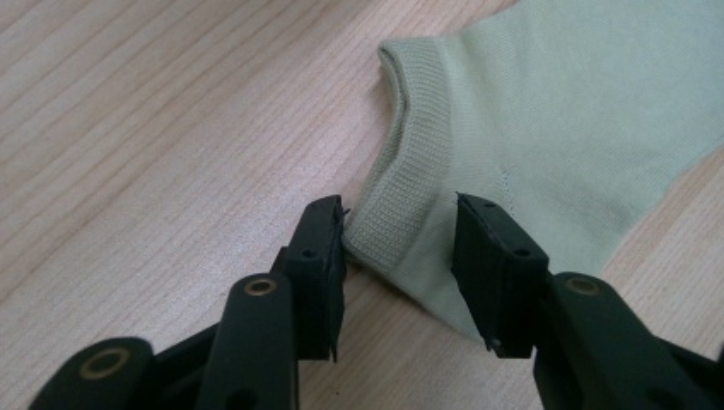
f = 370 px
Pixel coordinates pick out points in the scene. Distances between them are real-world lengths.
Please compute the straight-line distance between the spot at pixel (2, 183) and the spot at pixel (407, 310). The distance of the spot at pixel (2, 183) from the spot at pixel (407, 310) is about 13 centimetres.
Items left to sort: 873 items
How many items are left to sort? 873 items
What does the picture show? A black two-fingered gripper is positioned around the ribbed edge of a pale green fabric item, which looks like a sock, on a light wood-grain surface.
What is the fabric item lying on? The fabric item is lying on a light wood-grain surface.
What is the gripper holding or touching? Its fingers are around the ribbed edge of a pale green, sock-like fabric item, with the left finger at or very near the fabric.
